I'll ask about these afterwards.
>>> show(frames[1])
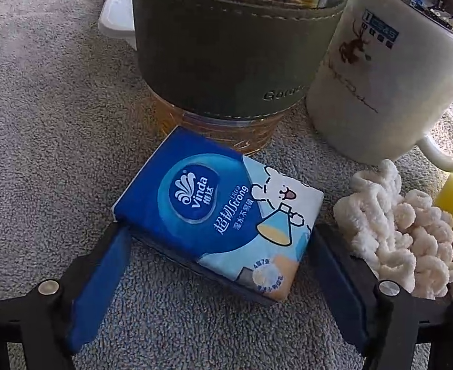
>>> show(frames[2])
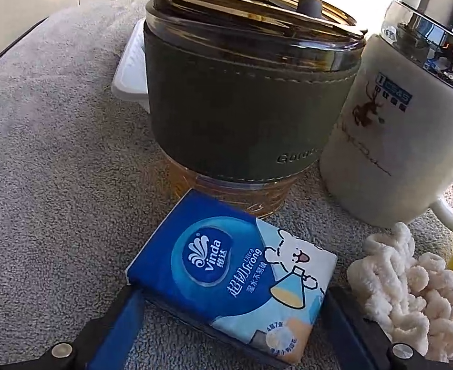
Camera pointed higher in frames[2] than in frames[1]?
yes
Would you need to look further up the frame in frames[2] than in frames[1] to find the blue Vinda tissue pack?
no
